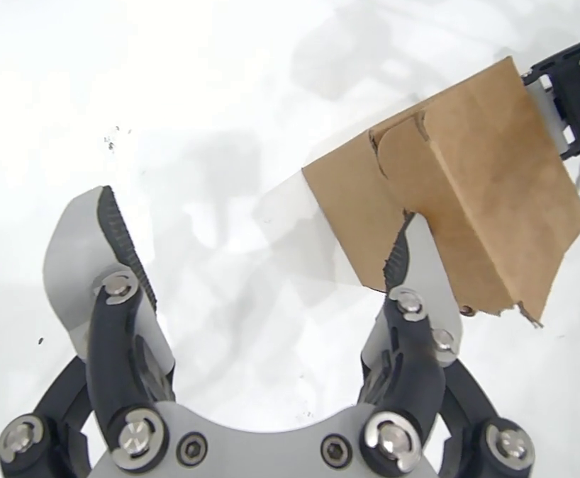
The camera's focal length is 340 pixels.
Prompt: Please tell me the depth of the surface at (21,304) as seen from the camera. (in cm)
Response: 16.4 centimeters.

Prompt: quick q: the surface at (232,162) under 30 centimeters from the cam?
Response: Yes.

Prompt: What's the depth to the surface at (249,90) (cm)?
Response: 19.3 centimeters.

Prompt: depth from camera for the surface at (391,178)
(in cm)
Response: 12.4 centimeters.

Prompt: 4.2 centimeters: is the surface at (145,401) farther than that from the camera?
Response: Yes.

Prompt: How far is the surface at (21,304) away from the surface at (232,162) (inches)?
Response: 5.3 inches.

